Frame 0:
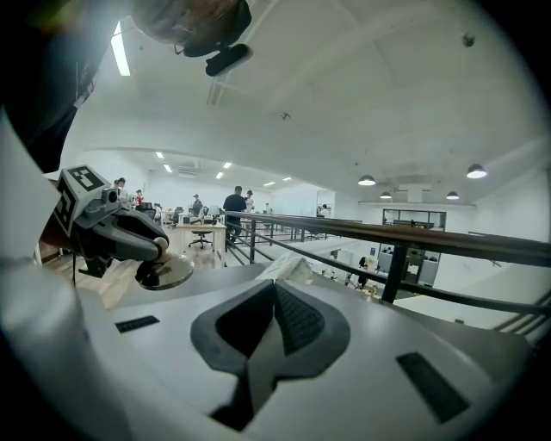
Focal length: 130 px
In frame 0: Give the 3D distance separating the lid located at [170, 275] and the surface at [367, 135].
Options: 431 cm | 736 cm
431 cm
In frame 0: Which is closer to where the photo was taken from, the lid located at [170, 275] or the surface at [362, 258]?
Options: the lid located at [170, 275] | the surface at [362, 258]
the lid located at [170, 275]
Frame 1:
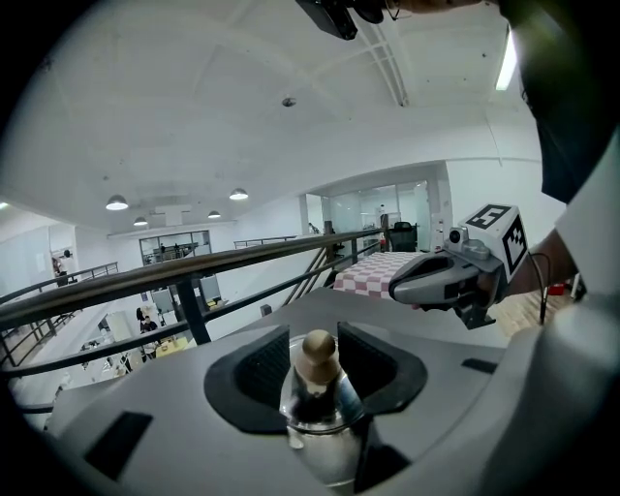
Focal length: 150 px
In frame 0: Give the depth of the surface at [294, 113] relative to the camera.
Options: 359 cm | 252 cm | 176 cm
252 cm
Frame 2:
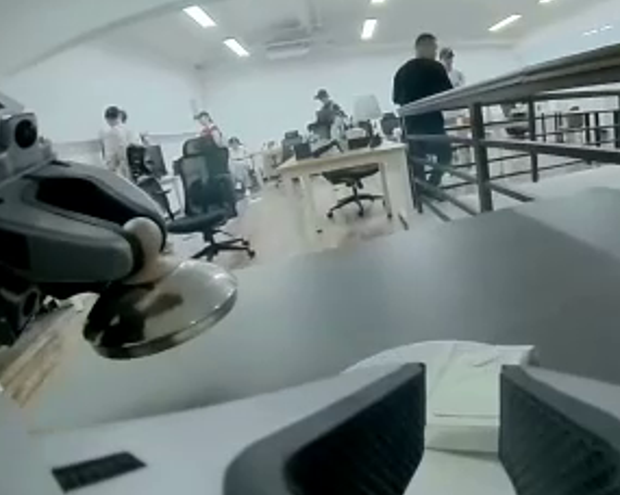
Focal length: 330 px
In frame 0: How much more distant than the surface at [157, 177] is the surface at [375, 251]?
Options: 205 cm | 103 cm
103 cm
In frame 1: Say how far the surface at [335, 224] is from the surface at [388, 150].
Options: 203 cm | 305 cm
305 cm
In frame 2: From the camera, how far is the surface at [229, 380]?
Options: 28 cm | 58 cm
28 cm
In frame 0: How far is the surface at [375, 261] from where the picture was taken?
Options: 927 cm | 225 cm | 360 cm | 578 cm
578 cm
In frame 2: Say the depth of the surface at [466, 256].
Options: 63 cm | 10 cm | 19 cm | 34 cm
34 cm
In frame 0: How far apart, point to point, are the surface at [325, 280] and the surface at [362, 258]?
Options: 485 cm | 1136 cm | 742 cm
742 cm
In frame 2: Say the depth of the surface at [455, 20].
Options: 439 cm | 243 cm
439 cm
